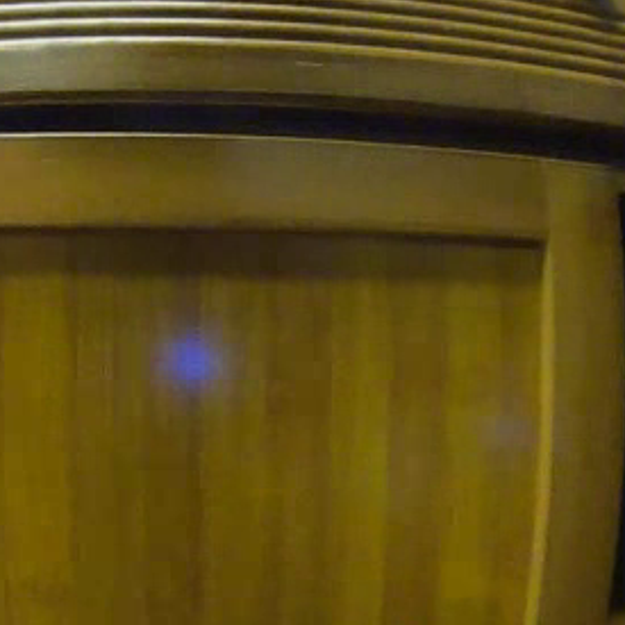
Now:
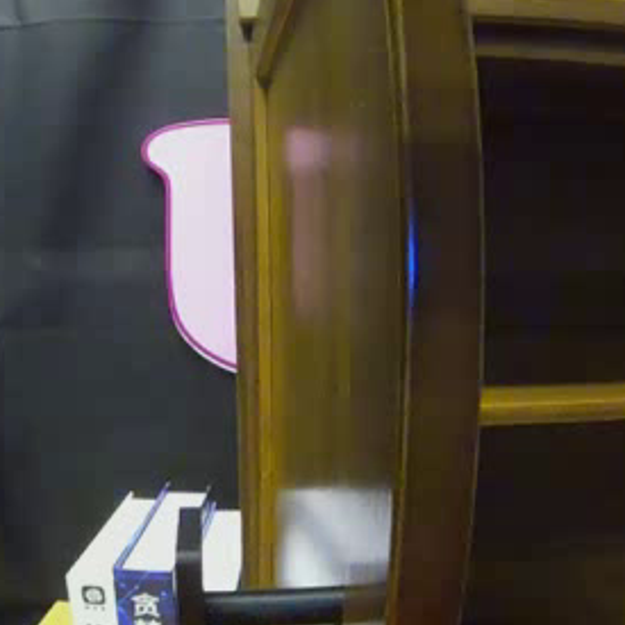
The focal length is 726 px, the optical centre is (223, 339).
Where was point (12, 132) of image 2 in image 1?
out of view
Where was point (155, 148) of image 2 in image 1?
out of view
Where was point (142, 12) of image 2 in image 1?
out of view
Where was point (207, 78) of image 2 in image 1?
out of view
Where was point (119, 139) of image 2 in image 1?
out of view
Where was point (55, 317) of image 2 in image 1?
out of view
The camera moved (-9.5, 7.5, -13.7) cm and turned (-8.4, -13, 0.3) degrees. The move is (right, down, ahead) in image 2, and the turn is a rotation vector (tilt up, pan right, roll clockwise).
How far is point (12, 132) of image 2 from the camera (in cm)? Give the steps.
In image 1: out of view, so can't triangulate
Depth ≈ 72.1 cm
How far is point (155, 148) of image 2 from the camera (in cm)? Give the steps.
In image 1: out of view, so can't triangulate
Depth ≈ 75.0 cm
